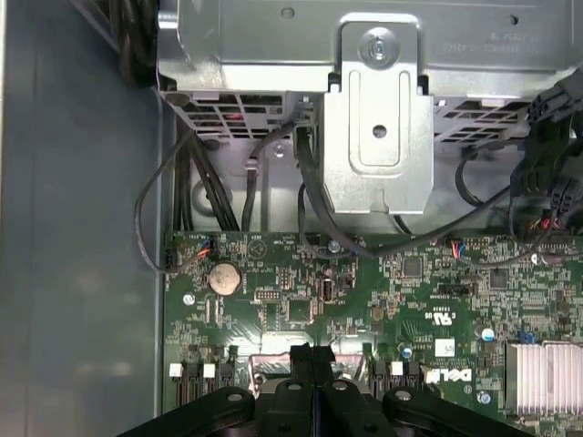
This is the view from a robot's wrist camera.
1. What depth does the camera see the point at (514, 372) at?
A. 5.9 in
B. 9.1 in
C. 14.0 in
B
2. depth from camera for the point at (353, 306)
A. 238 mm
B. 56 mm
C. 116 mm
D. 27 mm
A
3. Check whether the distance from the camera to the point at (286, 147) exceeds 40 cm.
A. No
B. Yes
A
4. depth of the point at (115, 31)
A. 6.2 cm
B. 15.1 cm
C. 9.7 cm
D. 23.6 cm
B
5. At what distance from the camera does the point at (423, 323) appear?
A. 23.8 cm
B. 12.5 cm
A
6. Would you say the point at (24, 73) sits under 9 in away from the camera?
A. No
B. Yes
B
